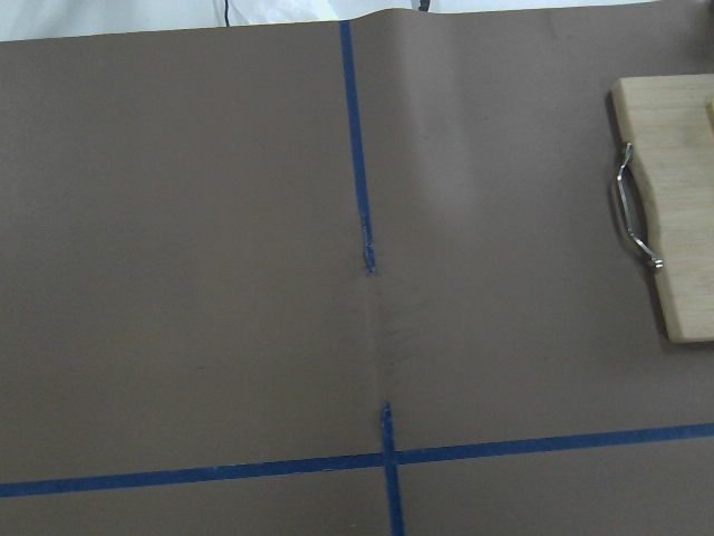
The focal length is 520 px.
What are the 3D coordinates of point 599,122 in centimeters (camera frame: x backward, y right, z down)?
(-47.4, 22.1, -13.6)

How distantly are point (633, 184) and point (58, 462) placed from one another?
0.527m

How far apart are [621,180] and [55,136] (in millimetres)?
508

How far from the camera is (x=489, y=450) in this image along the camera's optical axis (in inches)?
15.79

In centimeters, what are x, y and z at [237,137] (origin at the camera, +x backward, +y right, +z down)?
(-46.9, -10.9, -12.0)

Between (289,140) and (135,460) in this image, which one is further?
(289,140)

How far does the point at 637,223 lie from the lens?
17.61 inches

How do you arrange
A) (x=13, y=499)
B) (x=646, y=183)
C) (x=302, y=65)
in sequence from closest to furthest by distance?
1. (x=13, y=499)
2. (x=646, y=183)
3. (x=302, y=65)

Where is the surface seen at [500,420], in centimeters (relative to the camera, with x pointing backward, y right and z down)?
(-40.7, 11.2, 11.7)

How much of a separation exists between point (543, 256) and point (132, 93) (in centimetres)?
39.9

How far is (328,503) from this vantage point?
1.284 ft

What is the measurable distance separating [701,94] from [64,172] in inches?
22.68

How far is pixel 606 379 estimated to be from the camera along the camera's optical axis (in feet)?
1.361

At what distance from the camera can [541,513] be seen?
15.34 inches

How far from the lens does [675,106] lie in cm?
46.4

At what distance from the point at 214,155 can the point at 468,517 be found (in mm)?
365

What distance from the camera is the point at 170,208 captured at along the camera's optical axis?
0.451m

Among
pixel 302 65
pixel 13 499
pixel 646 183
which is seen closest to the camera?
pixel 13 499

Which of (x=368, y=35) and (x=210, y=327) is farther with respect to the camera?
(x=368, y=35)

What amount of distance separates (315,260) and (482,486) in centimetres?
22.1

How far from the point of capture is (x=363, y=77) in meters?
0.485

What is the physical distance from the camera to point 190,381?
16.28 inches

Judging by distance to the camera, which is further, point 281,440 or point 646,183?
point 646,183
